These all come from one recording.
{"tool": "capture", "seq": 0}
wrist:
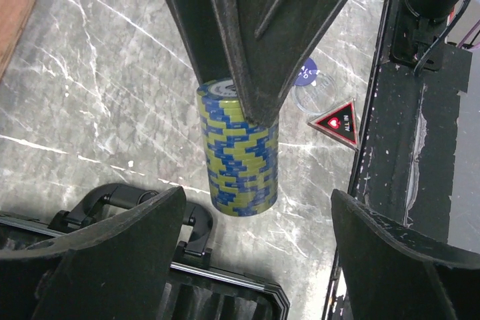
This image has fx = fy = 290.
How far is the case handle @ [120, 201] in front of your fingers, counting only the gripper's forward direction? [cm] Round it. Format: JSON {"value_cm": 8}
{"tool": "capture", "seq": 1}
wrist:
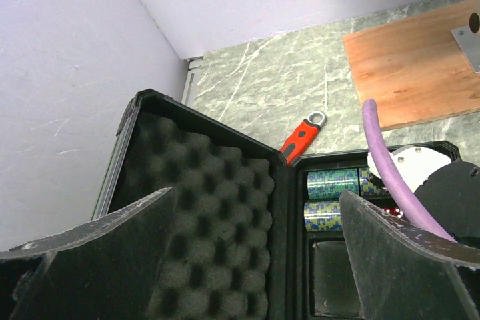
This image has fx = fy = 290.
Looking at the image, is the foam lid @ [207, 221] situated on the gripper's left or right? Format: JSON {"value": "left"}
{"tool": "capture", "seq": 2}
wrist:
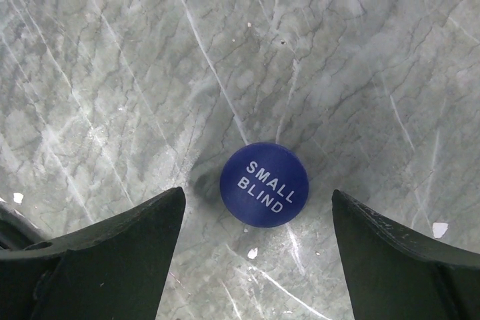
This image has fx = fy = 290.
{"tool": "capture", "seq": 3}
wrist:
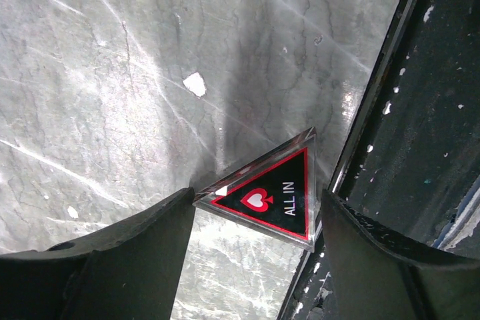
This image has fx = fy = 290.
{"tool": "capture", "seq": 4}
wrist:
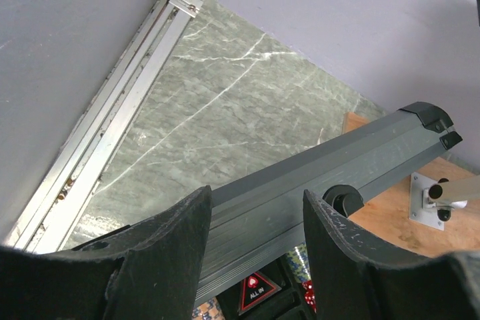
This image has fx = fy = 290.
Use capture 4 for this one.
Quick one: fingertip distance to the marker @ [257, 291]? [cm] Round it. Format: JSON {"value_cm": 30}
